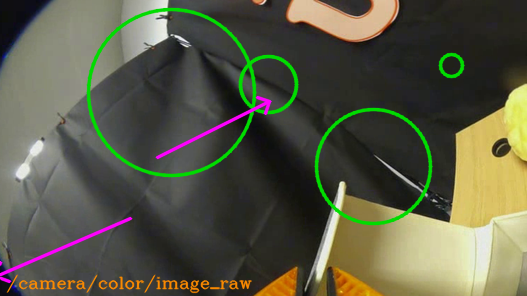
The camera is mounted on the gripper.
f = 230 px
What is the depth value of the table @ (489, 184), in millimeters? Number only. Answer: 296
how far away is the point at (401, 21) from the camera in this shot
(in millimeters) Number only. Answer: 436
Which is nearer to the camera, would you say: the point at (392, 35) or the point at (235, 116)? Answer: point at (392, 35)
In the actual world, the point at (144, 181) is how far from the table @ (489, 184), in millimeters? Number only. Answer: 976
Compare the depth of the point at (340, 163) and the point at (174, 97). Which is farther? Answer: point at (174, 97)
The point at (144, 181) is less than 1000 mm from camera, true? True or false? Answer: true
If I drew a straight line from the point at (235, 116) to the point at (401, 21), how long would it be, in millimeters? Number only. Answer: 624
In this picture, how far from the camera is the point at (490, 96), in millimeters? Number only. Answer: 386
